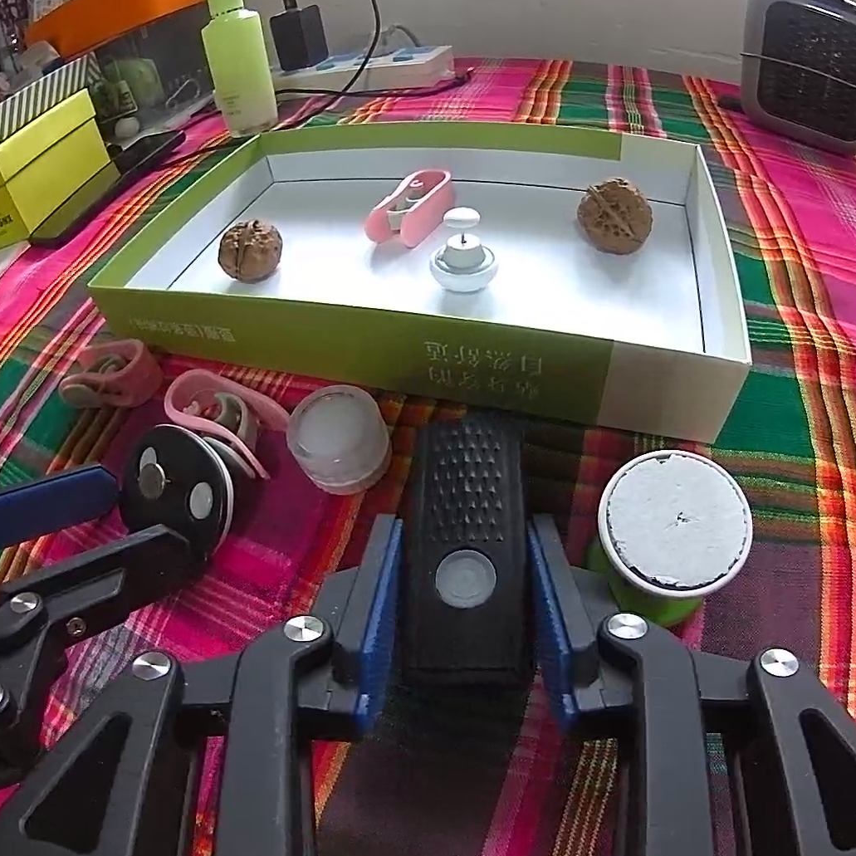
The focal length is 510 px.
**Does the white knob fall short of being as far from the camera as the green bottle at (238, 54)?**
yes

**If this photo were rotated 180 degrees, would the green bottle at (238, 54) end up right of centre?**
yes

**After rotating the image 360 degrees, does the green bottle at (238, 54) appear to the left of the white knob?**
yes

